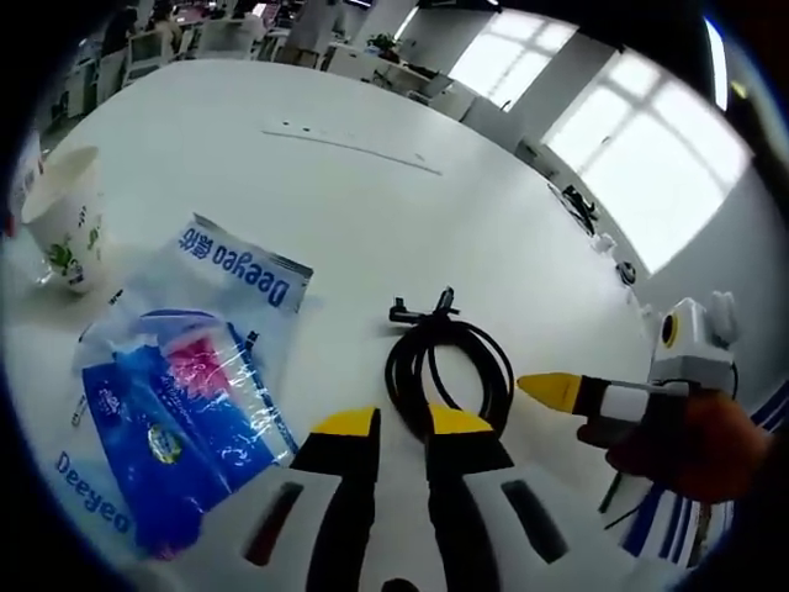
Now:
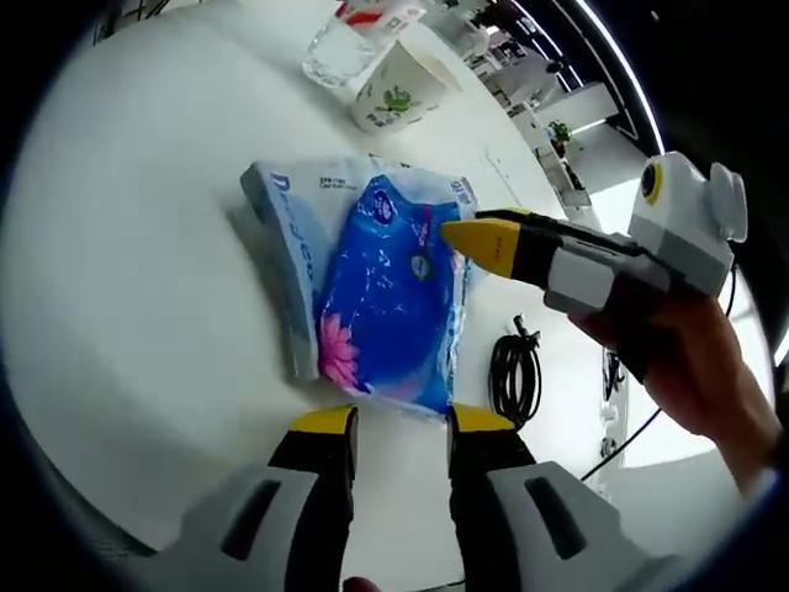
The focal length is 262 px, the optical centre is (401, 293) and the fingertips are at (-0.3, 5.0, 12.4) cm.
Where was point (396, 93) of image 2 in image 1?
[52, 253]
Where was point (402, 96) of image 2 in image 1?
[55, 251]
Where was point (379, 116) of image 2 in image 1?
[71, 276]
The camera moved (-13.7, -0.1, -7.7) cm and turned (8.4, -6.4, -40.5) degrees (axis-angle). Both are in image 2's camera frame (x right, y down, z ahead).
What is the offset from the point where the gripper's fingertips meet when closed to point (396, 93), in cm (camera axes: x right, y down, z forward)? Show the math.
Match in image 1: (52, 253)
Lens distortion: too large to triangulate
Depth by eye ≈ 14.6 cm
Right of the camera ≈ -0.4 cm
Down from the camera ≈ -14.2 cm
Offset = (right, down, depth) - fingertips = (-0.4, -14.2, 14.6) - (-0.3, 5.0, 12.4) = (-0.1, -19.2, 2.2) cm
Would closing now pinch that exact spot? no
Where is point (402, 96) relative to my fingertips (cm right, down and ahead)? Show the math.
Match in image 1: (55, 251)
Lens distortion: too large to triangulate
Depth by eye ≈ 14.8 cm
Right of the camera ≈ 0.0 cm
Down from the camera ≈ -14.0 cm
Offset = (right, down, depth) - fingertips = (0.0, -14.0, 14.8) - (-0.3, 5.0, 12.4) = (0.3, -19.0, 2.4) cm
Would closing now pinch that exact spot? no
